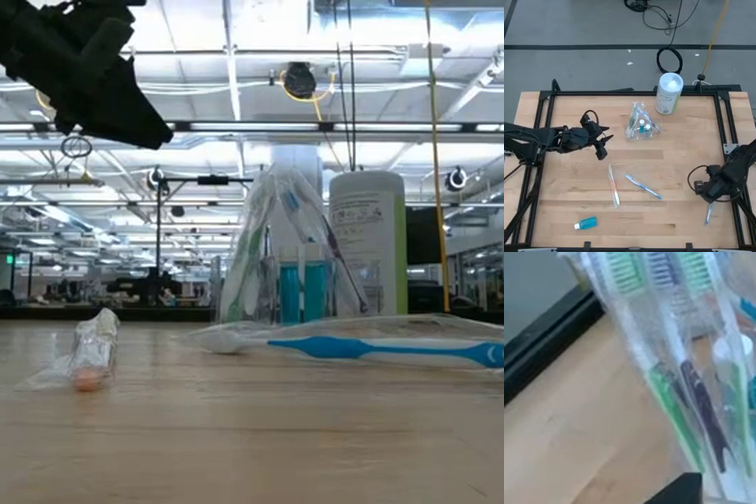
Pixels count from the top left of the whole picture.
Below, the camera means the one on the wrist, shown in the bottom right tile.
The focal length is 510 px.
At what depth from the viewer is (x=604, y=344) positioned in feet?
1.517

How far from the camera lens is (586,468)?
0.365m

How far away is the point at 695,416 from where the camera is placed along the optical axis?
260 millimetres

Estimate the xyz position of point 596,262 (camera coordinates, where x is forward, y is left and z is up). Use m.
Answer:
(0.242, 0.014, 0.052)

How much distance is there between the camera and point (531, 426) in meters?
0.410

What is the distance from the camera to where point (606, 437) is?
382 millimetres

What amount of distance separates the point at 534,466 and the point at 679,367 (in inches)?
6.60

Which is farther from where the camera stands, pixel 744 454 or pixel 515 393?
pixel 515 393

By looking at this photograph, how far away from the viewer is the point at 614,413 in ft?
1.302

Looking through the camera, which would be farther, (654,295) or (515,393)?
(515,393)

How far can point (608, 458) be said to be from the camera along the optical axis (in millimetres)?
367

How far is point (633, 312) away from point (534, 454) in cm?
17.6

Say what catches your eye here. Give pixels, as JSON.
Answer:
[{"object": "bag", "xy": [698, 362]}]

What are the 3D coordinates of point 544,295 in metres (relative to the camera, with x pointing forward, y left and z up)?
(2.206, 0.337, 0.336)

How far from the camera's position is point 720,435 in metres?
0.258

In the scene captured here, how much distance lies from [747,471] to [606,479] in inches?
4.89

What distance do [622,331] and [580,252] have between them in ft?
0.135
